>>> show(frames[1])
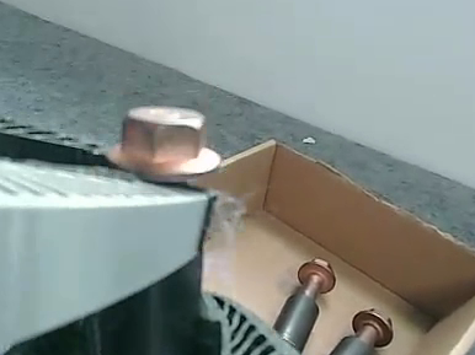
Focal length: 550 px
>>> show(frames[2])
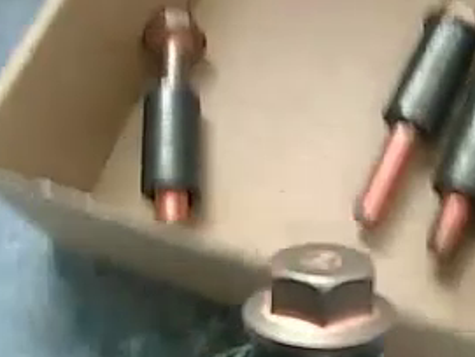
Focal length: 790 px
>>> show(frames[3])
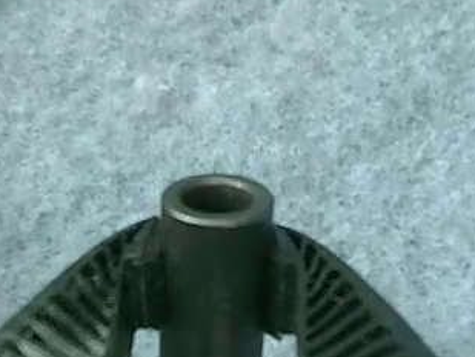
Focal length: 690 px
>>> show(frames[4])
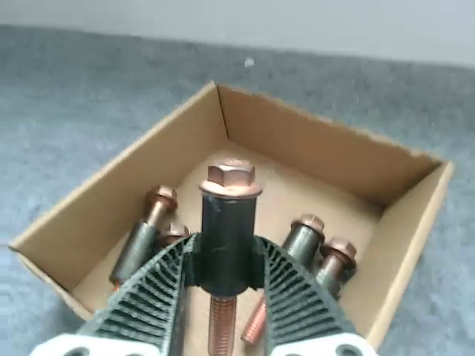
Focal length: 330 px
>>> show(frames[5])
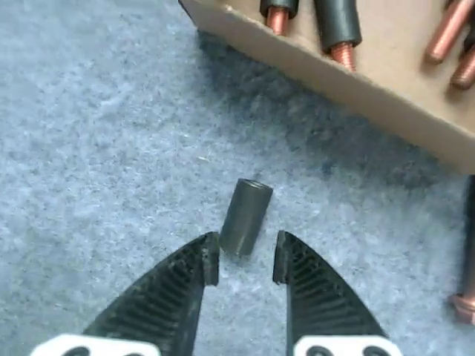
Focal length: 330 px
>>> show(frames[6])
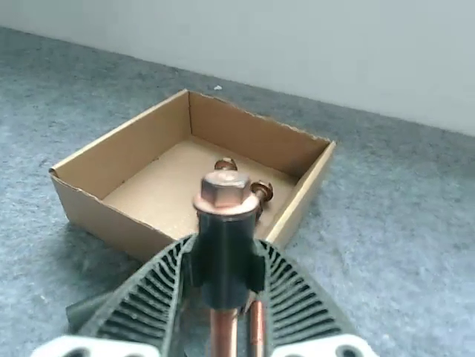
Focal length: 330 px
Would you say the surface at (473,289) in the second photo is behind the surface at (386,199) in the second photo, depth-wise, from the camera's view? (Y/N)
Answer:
N
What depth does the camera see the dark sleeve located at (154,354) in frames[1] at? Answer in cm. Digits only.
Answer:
10.4
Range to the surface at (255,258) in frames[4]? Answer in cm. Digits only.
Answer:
11.0
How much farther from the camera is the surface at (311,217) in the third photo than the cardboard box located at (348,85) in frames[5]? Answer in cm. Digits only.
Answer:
3.2
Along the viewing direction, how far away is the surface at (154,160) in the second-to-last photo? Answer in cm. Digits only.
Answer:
17.7
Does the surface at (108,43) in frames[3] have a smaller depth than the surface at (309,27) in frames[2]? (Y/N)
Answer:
Y
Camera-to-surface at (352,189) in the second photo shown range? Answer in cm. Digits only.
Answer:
23.9
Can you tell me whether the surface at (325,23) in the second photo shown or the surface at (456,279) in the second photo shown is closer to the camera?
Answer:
surface at (456,279) in the second photo shown
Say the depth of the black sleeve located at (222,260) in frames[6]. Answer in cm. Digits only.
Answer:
10.4
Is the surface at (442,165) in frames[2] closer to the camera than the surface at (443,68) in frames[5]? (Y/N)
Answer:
N
